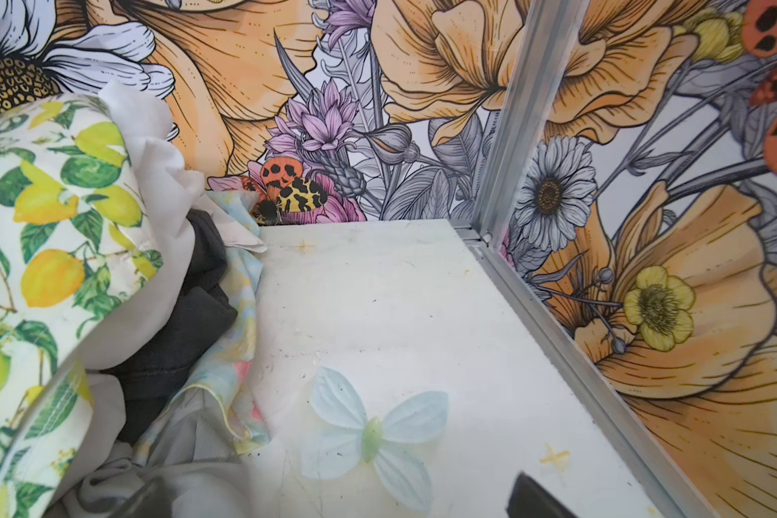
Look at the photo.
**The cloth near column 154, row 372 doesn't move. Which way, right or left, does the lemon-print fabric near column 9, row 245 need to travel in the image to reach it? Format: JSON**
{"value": "right"}

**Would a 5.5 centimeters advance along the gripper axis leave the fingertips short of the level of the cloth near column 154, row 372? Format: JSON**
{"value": true}

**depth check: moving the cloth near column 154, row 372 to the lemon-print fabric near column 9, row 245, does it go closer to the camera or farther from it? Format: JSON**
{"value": "closer"}

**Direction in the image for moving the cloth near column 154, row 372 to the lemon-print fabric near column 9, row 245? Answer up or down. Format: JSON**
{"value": "up"}

